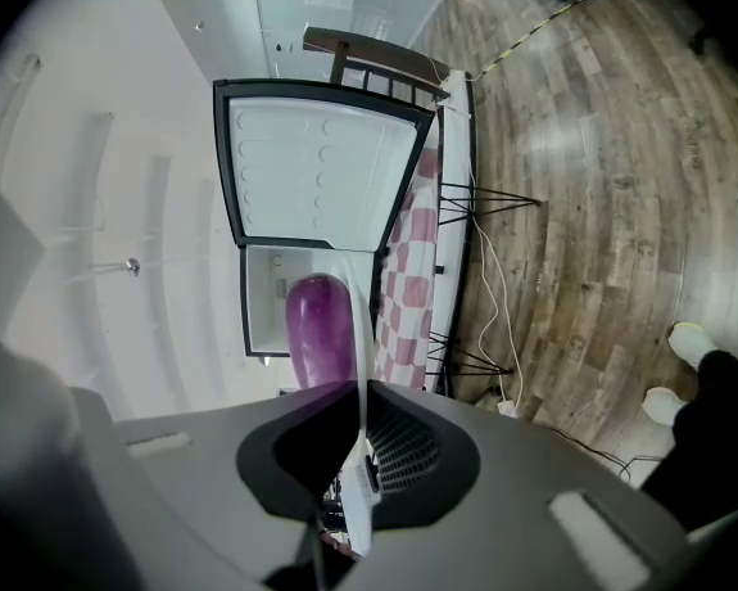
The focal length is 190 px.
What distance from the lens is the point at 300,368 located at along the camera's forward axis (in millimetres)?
115

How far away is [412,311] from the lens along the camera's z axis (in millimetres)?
525

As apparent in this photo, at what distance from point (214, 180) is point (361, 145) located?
417.2 centimetres

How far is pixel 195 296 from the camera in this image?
9.444ft

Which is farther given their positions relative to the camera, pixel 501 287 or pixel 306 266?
pixel 501 287

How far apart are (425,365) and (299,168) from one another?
64.7 cm

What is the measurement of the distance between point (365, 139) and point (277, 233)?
0.34 metres

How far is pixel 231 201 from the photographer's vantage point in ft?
1.33

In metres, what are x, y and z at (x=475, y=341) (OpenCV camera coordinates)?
(0.705, 0.304, 1.181)

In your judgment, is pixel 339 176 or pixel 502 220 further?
pixel 502 220

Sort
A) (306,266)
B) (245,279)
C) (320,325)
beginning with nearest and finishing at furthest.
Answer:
(320,325), (245,279), (306,266)

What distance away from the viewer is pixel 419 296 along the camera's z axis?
1.694ft

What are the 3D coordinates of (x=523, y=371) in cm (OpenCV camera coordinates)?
(82.6, 41.4, 85.0)

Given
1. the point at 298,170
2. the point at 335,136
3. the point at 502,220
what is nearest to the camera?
the point at 335,136

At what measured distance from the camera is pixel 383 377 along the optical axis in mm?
681

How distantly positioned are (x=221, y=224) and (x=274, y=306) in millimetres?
3826

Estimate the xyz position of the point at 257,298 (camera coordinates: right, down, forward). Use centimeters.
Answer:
(-41.8, 1.3, 66.6)

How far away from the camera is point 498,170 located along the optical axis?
0.96 m

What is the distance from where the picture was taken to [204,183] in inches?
105.98

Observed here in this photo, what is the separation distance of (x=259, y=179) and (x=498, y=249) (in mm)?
1229

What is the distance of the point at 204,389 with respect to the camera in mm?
3089

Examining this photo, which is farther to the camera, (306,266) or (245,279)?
(306,266)

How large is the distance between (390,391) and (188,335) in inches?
169.96
